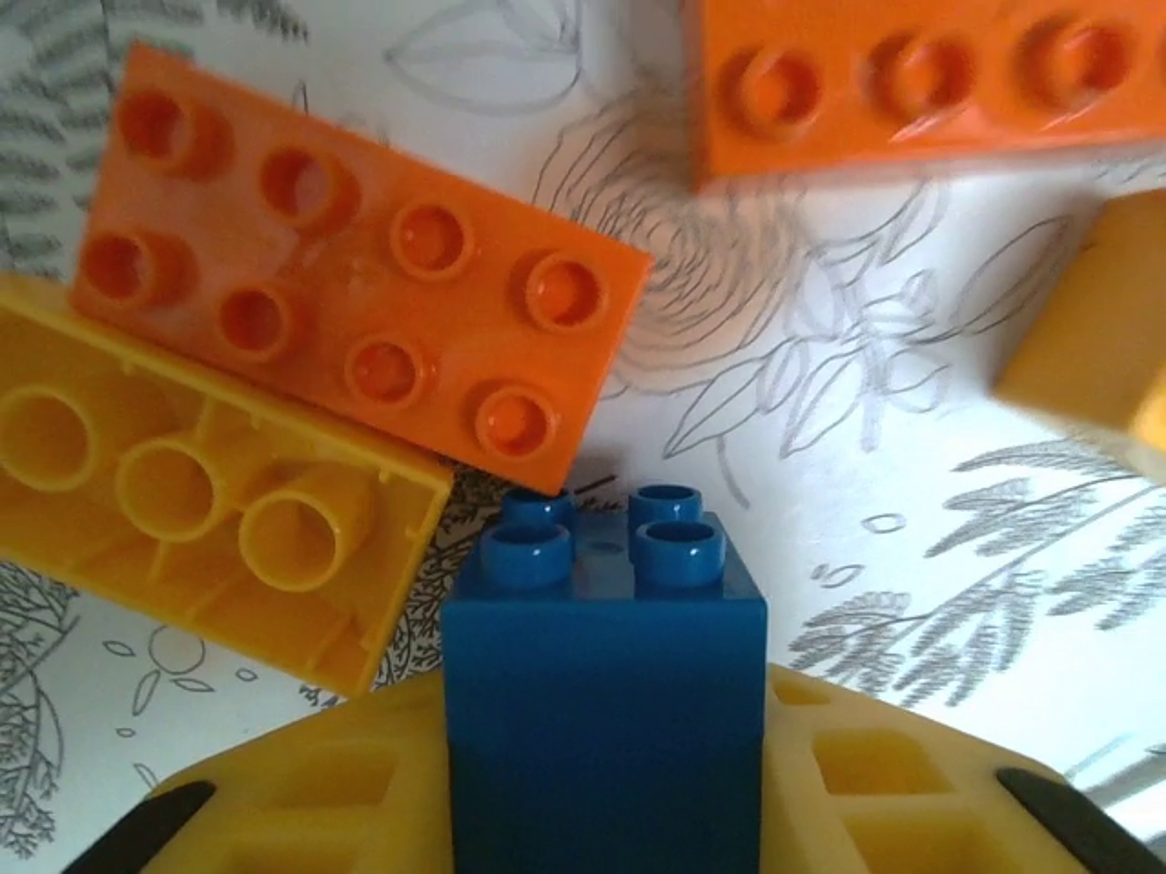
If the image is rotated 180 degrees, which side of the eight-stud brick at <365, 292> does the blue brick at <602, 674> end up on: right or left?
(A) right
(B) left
B
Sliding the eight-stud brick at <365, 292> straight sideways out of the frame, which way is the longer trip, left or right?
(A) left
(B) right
B
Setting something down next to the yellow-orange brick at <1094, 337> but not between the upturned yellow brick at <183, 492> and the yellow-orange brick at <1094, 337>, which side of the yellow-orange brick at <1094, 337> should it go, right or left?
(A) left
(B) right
B
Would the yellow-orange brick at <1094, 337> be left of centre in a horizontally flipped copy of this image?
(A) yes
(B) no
A
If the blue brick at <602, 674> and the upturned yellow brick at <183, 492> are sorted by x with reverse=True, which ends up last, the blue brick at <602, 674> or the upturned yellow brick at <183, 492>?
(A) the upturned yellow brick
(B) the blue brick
A
